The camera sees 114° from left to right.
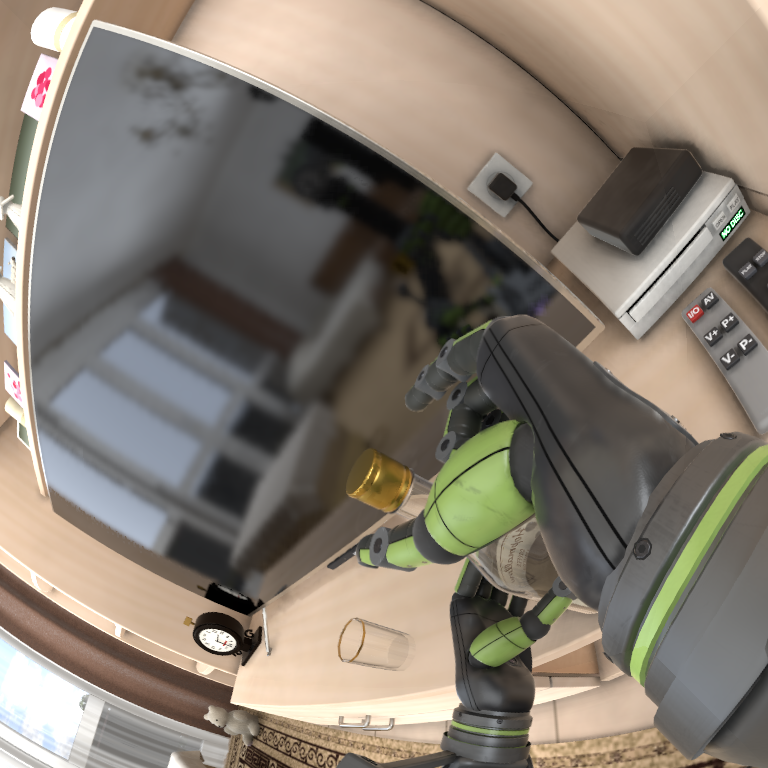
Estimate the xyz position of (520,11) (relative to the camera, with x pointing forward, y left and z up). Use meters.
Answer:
(0.287, -0.163, 0.445)

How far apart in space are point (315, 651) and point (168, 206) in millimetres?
783

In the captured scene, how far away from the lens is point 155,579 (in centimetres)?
101.0

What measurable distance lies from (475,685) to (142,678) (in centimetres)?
229.6

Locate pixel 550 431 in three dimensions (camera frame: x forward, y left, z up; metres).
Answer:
(0.084, -0.039, -0.011)

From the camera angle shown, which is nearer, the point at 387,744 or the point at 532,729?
the point at 532,729

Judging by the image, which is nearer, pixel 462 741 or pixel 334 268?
pixel 462 741

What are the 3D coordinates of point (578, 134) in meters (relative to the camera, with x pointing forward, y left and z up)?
(0.506, -0.332, 0.426)

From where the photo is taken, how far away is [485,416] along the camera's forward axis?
0.598 feet

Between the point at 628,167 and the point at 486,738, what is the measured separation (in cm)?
60.5

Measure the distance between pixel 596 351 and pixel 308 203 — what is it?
14.89 inches

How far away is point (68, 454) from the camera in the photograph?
572 millimetres

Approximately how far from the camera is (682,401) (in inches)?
11.45

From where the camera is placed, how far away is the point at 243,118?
267mm

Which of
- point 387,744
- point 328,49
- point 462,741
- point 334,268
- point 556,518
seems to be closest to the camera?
point 556,518

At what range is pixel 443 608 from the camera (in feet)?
1.423

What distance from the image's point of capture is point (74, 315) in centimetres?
39.2

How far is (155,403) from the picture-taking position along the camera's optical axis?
46.6 centimetres

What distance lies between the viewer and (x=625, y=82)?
28.6 centimetres

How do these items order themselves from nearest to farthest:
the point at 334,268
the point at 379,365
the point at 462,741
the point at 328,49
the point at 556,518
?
the point at 556,518
the point at 462,741
the point at 334,268
the point at 379,365
the point at 328,49

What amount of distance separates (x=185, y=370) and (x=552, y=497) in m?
0.452

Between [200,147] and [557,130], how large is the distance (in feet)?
1.823

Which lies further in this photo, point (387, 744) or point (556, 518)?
point (387, 744)
